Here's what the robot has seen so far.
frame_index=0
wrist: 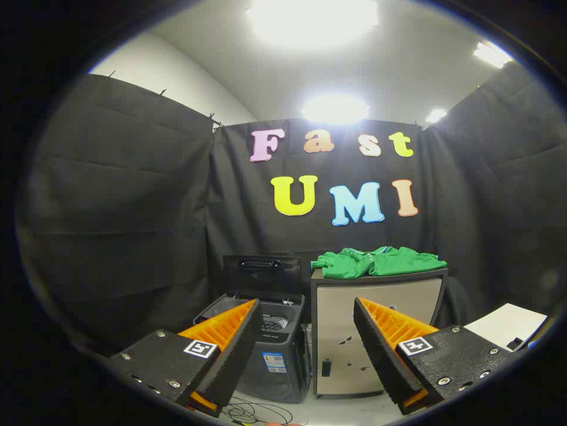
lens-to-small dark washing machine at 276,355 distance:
43.6 cm.
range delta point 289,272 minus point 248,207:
-56.5 cm.
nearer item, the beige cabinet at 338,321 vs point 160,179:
The beige cabinet at 338,321.
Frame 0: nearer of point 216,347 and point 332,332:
Point 216,347.
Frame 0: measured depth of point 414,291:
38.7 cm.
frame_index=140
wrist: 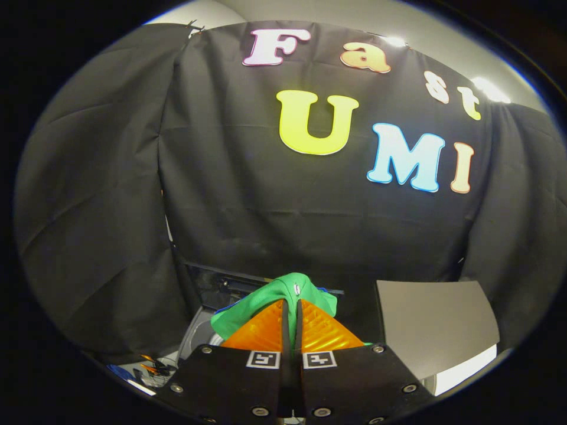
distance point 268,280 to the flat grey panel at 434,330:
38.2 cm.
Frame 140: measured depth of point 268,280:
37.7 cm.
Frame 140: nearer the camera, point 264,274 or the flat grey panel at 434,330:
The flat grey panel at 434,330.
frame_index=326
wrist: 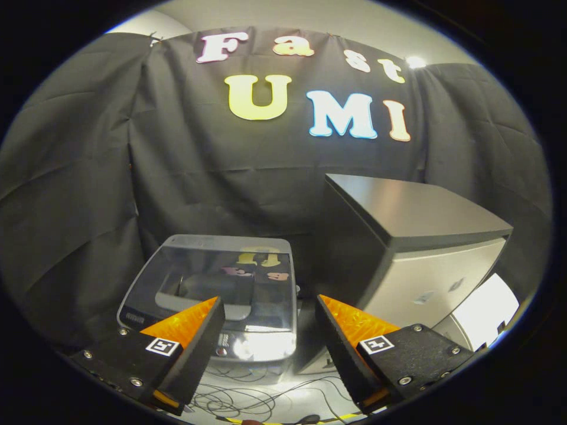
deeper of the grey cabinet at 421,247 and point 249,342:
Point 249,342.
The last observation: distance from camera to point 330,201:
39.8 cm.
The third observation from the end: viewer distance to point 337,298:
44.0 cm.
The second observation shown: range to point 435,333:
21.1 cm.
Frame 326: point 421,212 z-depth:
23.9 cm.
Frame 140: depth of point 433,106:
55.7 cm.
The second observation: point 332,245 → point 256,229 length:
35.6 cm.
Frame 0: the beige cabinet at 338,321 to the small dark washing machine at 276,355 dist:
23.9 cm.
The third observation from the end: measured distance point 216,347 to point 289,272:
70.9 cm.
